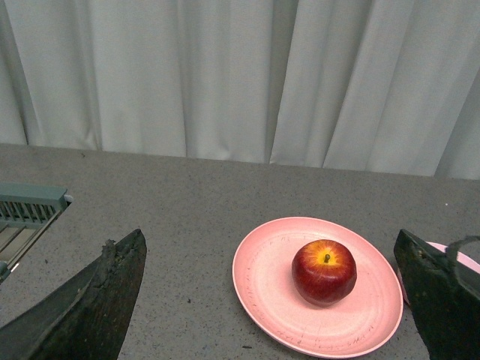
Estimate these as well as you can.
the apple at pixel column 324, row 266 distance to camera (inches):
14.3
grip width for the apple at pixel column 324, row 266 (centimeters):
8.1
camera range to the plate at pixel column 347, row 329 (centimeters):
36.7
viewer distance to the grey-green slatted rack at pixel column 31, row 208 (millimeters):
590
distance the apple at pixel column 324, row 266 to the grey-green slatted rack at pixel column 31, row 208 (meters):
0.567
